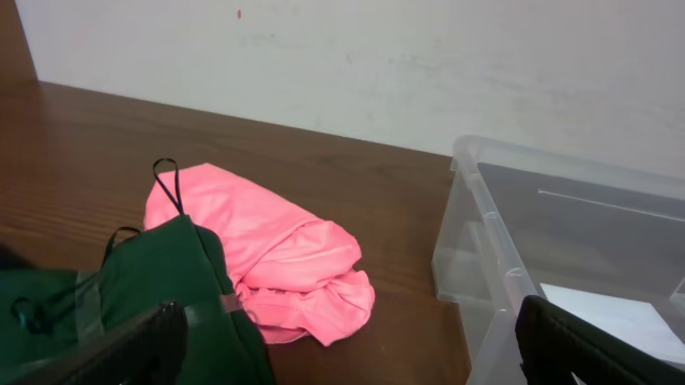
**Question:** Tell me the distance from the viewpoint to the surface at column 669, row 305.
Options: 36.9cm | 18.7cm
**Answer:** 36.9cm

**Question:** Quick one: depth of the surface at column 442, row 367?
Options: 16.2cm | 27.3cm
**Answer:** 27.3cm

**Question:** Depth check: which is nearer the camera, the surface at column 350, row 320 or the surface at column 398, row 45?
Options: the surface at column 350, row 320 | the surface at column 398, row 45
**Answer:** the surface at column 350, row 320

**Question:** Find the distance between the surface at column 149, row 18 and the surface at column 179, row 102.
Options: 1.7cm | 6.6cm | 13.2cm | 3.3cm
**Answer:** 13.2cm

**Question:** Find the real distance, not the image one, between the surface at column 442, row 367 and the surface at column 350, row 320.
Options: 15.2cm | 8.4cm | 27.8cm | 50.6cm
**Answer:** 8.4cm

